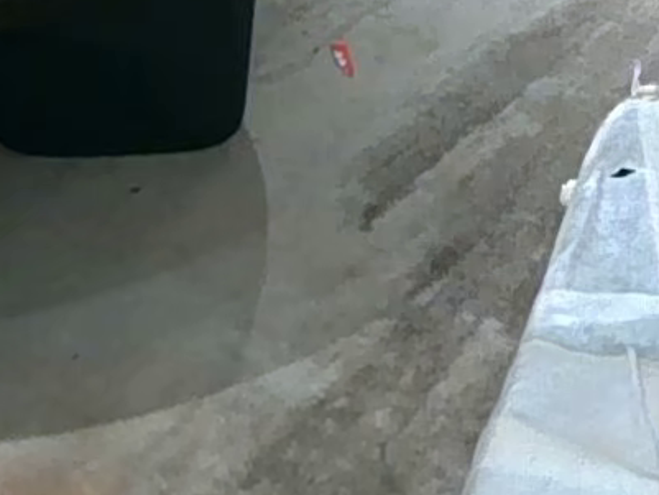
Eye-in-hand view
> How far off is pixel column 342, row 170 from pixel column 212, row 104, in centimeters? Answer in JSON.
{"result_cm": 14.0}
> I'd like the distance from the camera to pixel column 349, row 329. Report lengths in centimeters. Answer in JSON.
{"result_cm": 95.1}
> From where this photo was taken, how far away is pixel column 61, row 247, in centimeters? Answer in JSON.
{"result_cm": 103.8}
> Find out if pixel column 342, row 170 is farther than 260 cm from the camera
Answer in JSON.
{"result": false}
